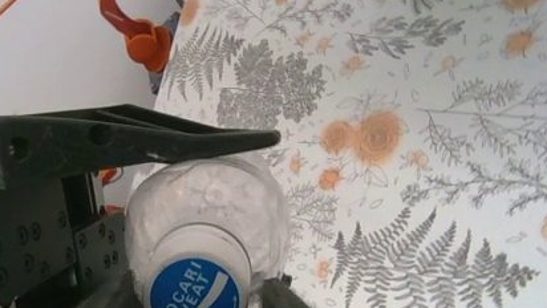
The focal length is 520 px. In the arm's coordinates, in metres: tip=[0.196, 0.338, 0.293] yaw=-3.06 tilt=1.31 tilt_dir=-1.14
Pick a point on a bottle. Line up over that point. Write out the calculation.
Bottle: at (240, 246)
Going straight down, the gripper lands at: (196, 285)
Gap right in the picture ≈ 0.006 m
Gap up in the picture ≈ 0.012 m
Picture right, in the arm's axes = (cos(yaw), sin(yaw)) = (cos(-3.06), sin(-3.06)) = (-0.997, -0.082)
Picture up, in the arm's axes = (-sin(yaw), cos(yaw)) = (0.082, -0.997)
Move = gap right × picture right + gap up × picture up = 0.006 × (-0.997, -0.082) + 0.012 × (0.082, -0.997) = (-0.005, -0.012) m
Target = tip + move = (0.196, 0.338) + (-0.005, -0.012) = (0.191, 0.326) m
Distance to move = √((-0.005)² + (-0.012)²) = 0.013 m
Lined up before moving (within 0.02 m)? 0.013 < 0.02, so yes
